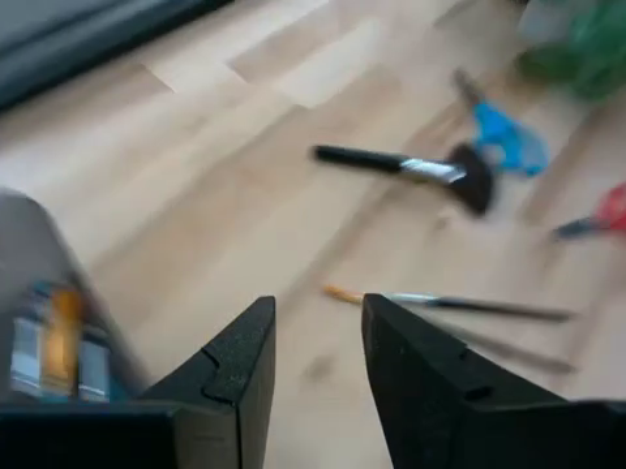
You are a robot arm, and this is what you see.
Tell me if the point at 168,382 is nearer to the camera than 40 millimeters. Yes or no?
no
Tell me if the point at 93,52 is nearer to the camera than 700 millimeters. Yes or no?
yes
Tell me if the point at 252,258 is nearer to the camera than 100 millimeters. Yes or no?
no
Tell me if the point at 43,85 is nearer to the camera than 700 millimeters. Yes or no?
yes
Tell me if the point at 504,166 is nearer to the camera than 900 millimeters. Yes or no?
yes
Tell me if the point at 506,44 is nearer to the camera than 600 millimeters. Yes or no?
yes
